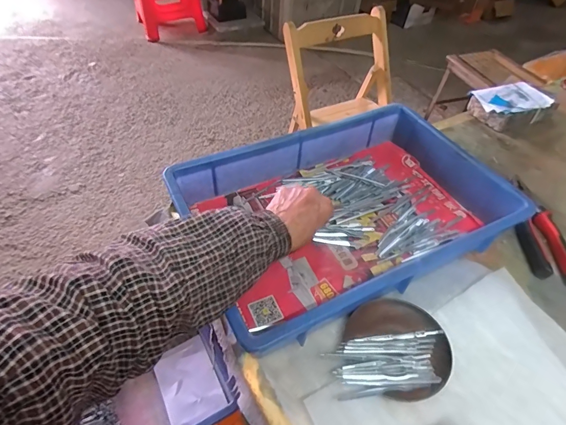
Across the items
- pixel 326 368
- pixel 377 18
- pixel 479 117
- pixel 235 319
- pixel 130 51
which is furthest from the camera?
pixel 130 51

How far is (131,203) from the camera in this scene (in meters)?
1.240

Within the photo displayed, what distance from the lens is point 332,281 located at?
475 millimetres

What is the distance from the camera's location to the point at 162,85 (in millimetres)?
1613

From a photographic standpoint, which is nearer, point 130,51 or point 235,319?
point 235,319

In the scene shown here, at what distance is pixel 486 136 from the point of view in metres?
0.714

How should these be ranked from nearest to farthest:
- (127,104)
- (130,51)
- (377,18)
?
(377,18), (127,104), (130,51)

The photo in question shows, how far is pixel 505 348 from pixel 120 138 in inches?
55.37

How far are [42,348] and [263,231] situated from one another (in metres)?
0.210

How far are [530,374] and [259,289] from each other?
31.8 centimetres

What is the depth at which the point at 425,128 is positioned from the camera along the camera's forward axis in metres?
0.598

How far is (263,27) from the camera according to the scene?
205.2 centimetres

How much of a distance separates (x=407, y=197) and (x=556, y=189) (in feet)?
0.903

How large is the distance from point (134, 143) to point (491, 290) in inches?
51.95

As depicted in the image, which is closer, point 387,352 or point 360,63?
point 387,352

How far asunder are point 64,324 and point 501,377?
1.404ft

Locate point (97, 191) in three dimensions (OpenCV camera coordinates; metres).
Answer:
(-0.649, -0.074, 1.267)

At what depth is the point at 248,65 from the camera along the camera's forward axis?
5.984 feet

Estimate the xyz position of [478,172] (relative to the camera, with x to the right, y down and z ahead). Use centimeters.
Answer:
(28.8, -5.8, 53.2)

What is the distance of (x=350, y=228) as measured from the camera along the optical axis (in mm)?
535

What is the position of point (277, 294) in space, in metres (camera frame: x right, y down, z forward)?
(-0.007, 0.104, 0.460)

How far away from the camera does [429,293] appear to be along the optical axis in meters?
0.455

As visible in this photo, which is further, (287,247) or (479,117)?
(479,117)
